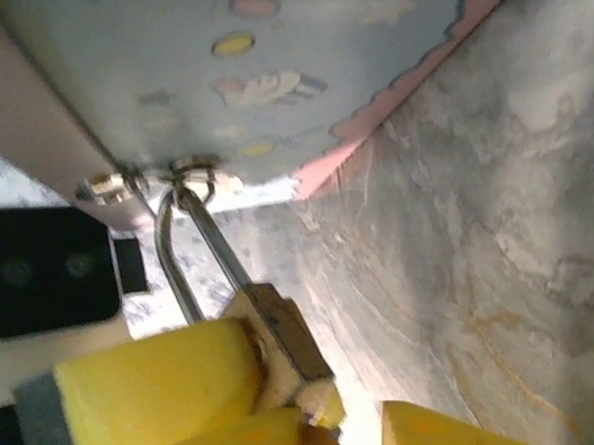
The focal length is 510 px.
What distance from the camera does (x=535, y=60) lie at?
6.2 centimetres

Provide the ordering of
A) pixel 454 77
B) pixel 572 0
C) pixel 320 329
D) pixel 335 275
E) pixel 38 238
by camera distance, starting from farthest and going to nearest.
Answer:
pixel 320 329
pixel 335 275
pixel 38 238
pixel 454 77
pixel 572 0

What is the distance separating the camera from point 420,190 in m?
0.103

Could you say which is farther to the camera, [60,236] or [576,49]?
[60,236]

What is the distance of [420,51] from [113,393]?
0.256 feet

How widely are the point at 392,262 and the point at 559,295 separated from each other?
62 mm

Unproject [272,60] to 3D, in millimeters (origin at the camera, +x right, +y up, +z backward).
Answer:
(-3, 23, -75)

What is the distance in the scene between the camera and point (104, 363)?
9.4 centimetres

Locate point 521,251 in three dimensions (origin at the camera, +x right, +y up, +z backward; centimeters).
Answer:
(3.2, -0.4, -7.1)

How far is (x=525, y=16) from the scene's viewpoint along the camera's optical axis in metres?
0.063

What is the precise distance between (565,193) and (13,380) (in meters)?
0.145

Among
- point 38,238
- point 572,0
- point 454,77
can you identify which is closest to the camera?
point 572,0

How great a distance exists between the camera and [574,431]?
6.5cm

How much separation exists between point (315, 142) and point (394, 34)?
1.96 inches

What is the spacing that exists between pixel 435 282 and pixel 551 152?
0.149 feet

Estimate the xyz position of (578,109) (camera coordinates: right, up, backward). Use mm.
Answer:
(32, 13, -56)

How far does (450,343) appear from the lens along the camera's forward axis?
0.099m

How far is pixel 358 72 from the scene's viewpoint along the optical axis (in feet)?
0.280

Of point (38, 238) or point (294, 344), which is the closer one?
point (294, 344)

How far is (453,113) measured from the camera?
0.278ft

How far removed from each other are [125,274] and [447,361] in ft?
0.404

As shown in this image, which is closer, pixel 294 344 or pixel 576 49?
pixel 576 49

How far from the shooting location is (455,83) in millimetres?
83
